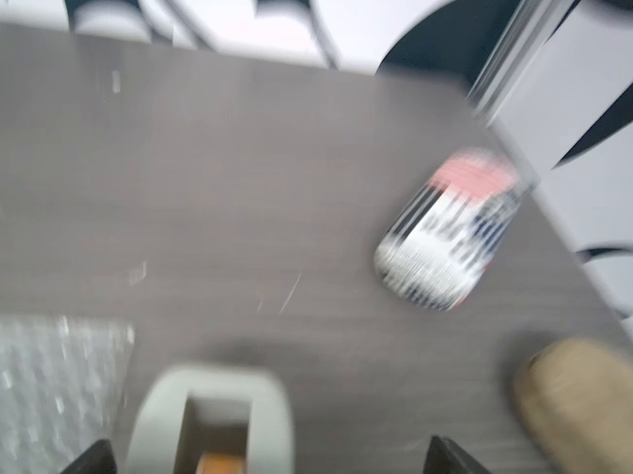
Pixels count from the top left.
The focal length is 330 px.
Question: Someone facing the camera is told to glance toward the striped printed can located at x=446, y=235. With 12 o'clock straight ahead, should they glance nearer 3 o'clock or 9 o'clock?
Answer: 9 o'clock.

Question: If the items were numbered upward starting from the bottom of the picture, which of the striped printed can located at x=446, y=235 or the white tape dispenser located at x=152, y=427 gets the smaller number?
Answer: The white tape dispenser.

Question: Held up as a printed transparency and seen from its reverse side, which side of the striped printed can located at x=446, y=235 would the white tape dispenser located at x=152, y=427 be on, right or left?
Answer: Right.

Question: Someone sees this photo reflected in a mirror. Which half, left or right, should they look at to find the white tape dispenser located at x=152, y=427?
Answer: Right.

